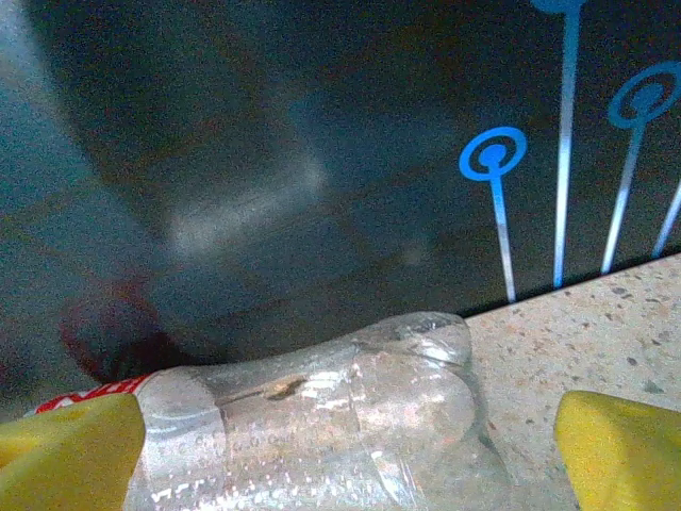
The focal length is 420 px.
Q1. Estimate the sideways and vertical offset of the bottle located at (x=365, y=419) from the gripper's line of sight. (Unit: centimeters)
A1. I'd say 0.5 centimetres to the right and 2.0 centimetres down.

Q2. What is the projected distance from the fingertips to the bottle located at (x=365, y=419) along the approach direction in centimeters?
A2. Still 1.7 centimetres.

